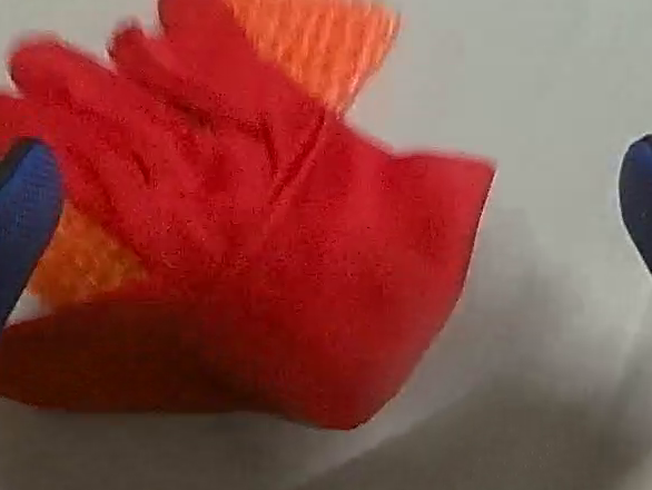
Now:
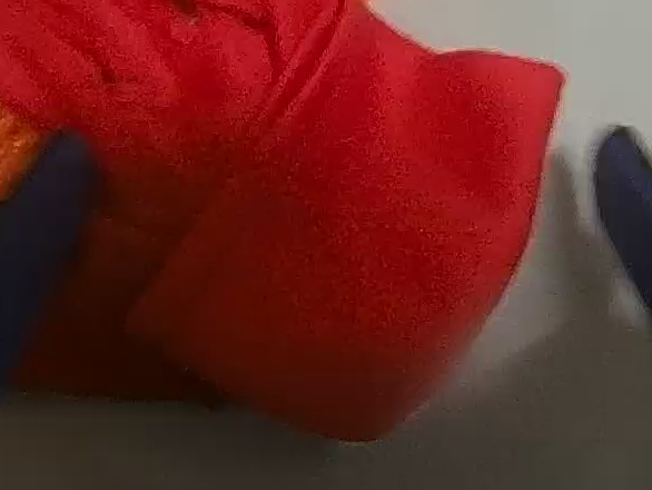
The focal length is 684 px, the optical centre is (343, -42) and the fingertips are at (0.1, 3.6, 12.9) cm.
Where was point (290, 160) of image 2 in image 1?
[286, 233]
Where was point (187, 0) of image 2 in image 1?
[204, 116]
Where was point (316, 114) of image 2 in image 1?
[304, 199]
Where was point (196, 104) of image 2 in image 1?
[214, 194]
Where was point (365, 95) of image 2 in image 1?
[341, 185]
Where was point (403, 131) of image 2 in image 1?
[370, 211]
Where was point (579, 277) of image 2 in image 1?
[506, 318]
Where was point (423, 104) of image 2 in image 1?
[385, 190]
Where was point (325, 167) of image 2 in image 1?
[312, 238]
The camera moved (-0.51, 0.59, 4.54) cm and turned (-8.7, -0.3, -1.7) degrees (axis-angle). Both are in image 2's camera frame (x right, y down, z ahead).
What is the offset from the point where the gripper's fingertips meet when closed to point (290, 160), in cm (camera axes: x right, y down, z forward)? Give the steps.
In image 1: (286, 233)
Lens distortion: too large to triangulate
Depth by eye ~ 11.0 cm
Right of the camera ~ -0.9 cm
Down from the camera ~ 3.4 cm
From the fingertips = (right, down, depth) - fingertips = (-0.9, 3.4, 11.0) - (0.1, 3.6, 12.9) = (-1.0, -0.2, -1.9) cm
Would the fingertips close on that exact spot? yes
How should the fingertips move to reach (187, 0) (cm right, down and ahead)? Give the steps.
In image 1: (204, 116)
Lens distortion: too large to triangulate
Depth by eye ~ 13.6 cm
Right of the camera = (x - centre x) * depth / focal length = (187 - 343) * 13.6 / 684 = -3.1 cm
Down from the camera = (y - centre y) * depth / focal length = (0 - (-42)) * 13.6 / 684 = 0.8 cm
From the fingertips = (right, down, depth) - fingertips = (-3.1, 0.8, 13.6) - (0.1, 3.6, 12.9) = (-3.2, -2.8, 0.7) cm
Would the fingertips close on that exact spot? no
